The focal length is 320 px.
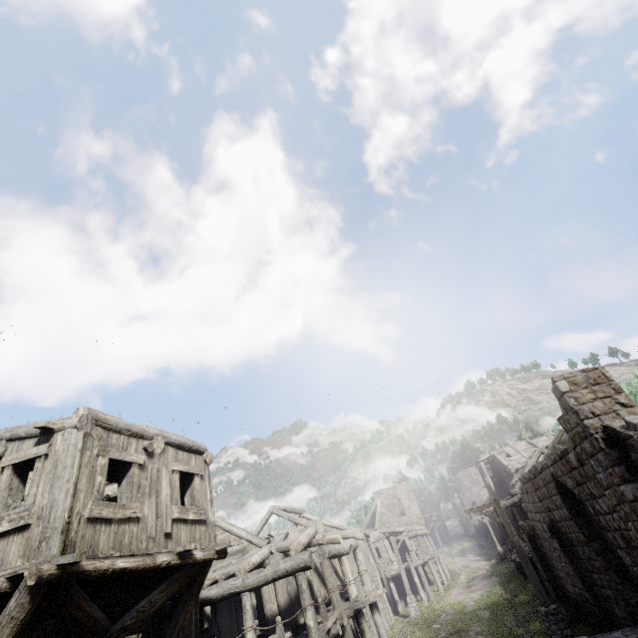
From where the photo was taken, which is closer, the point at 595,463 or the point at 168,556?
the point at 168,556

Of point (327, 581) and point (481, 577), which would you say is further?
point (481, 577)

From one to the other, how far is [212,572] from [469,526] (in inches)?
2703

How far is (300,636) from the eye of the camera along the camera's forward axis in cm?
1199

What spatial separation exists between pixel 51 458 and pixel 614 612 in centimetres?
1826

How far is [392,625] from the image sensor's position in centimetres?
2205

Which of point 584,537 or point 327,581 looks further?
point 327,581

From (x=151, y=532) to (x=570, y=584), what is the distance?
18.4m

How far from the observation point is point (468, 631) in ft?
51.0

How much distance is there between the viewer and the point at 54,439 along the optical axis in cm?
701

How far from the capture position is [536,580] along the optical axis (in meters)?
12.1

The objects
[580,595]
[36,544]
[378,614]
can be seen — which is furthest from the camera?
[378,614]

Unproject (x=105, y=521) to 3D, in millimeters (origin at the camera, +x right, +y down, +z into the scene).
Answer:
(-4480, 4250, 6684)

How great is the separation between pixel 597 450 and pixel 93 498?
1165 cm

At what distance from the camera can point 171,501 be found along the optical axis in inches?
335

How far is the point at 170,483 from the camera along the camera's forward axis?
8750 millimetres

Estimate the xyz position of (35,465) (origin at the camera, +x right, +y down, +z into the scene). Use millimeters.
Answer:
(-6001, 3090, 6750)

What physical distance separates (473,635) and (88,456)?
18574 millimetres

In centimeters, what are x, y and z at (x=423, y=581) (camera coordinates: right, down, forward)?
(911, 2298, 2791)

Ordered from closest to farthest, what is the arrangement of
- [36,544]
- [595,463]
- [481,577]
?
[36,544] < [595,463] < [481,577]

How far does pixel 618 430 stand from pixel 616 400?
110 centimetres

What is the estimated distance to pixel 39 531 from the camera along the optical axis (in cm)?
589

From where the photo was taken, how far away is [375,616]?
15570 mm
